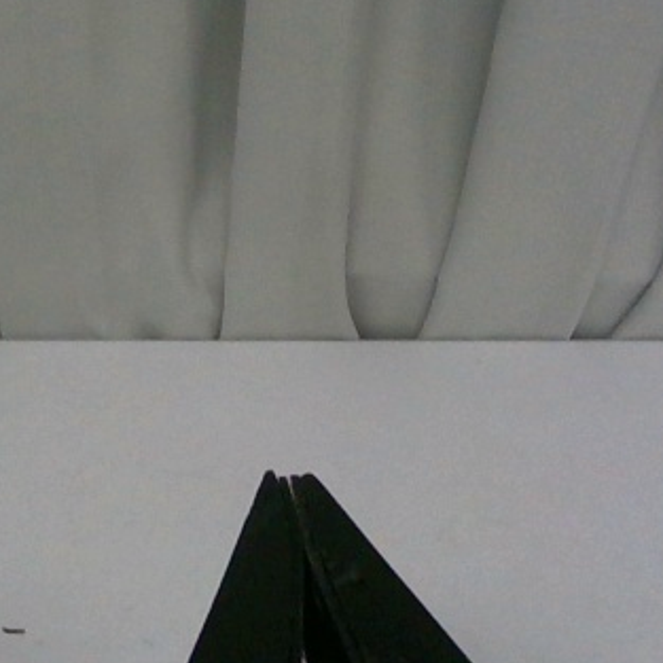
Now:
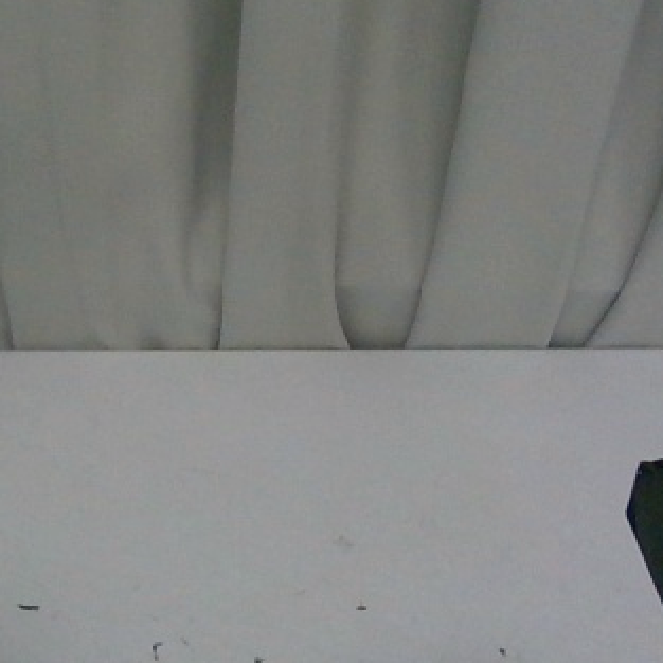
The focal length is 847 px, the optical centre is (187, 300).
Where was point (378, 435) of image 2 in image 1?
[390, 436]
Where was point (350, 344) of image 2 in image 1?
[360, 334]
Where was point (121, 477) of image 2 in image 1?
[115, 483]
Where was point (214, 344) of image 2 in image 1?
[215, 334]
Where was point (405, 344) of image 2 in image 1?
[419, 334]
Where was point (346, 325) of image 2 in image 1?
[356, 315]
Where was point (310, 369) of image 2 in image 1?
[317, 362]
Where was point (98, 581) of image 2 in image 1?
[89, 601]
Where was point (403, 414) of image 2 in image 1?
[417, 412]
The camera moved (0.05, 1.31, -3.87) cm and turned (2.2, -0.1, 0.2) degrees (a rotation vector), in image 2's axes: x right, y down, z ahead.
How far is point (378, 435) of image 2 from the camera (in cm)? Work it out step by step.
Same point in image 1: (390, 436)
Lens distortion: small
Corrected for the turn = (390, 436) rotated by (-2.2, 0.1, -0.2) degrees = (394, 469)
Disparity in y = 469 - 435 = 34 px
Pixels from centre = 469 - 300 = 169 px
Depth = (focal length · move down - pixels from centre · move ahead) / disparity = (847 · 1.31 - 169 · (-3.87)) / 34 = (1109.57 - (-654.03)) / 34 = 1763.6 / 34 = 51.9 cm
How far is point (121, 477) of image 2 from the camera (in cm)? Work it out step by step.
Same point in image 1: (115, 483)
Lens distortion: small
Corrected for the turn = (115, 483) rotated by (-2.2, 0.1, -0.2) degrees = (117, 518)
Disparity in y = 518 - 477 = 41 px
Pixels from centre = 518 - 300 = 218 px
Depth = (focal length · move down - pixels from centre · move ahead) / disparity = (847 · 1.31 - 218 · (-3.87)) / 41 = (1109.57 - (-843.66)) / 41 = 1953.23 / 41 = 47.6 cm
